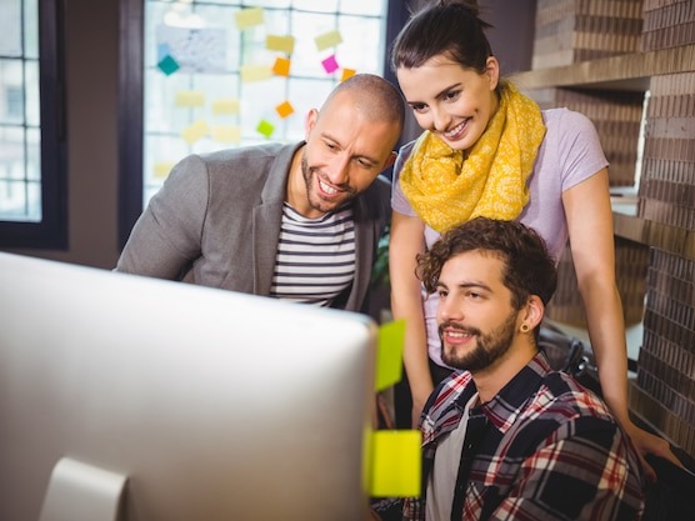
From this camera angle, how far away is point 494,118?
1447 mm

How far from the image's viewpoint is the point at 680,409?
5.31 feet

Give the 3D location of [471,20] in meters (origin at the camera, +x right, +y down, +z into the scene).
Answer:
(0.23, -0.45, 1.36)

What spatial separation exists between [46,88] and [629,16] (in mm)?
2533

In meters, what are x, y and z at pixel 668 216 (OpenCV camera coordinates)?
(0.73, -0.10, 1.68)

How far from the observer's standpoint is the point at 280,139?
3696 mm

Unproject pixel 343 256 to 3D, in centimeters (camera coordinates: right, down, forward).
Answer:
(-1, -1, 158)

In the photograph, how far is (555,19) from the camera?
2.49 meters

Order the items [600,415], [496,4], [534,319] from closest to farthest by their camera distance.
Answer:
[600,415] < [534,319] < [496,4]

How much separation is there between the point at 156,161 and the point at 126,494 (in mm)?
3138

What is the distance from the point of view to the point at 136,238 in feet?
4.90

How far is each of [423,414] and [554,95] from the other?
4.37 feet

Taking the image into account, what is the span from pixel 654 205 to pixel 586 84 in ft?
1.75

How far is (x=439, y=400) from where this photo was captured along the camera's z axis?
1.46 m

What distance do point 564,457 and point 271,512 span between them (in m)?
0.50

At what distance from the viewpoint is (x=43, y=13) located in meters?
3.33

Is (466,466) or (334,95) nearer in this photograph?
(466,466)

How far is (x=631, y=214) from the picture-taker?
1.90 m

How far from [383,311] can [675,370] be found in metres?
2.10

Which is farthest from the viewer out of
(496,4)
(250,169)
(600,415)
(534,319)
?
(496,4)

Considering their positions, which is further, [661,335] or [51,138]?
[51,138]

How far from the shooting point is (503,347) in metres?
1.24

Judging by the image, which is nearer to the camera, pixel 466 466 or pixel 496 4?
pixel 466 466
